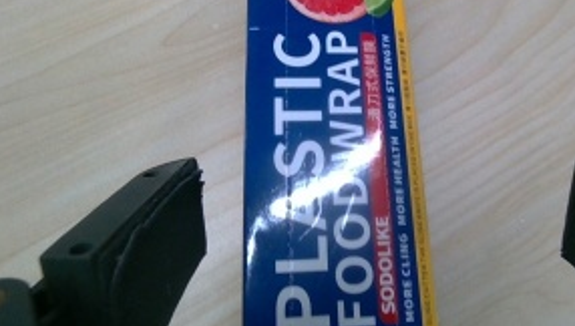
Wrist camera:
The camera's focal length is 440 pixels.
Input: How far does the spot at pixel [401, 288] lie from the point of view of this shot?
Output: 11.2 cm
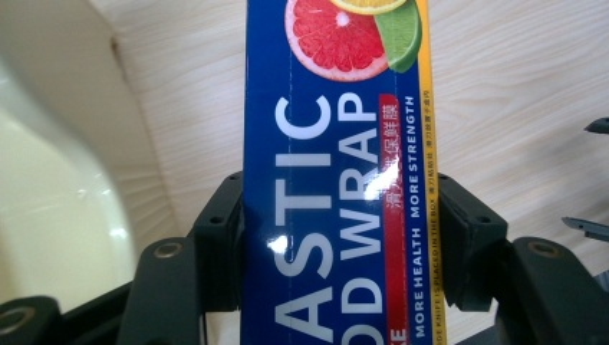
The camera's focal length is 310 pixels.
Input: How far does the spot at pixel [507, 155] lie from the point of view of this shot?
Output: 35.2 cm
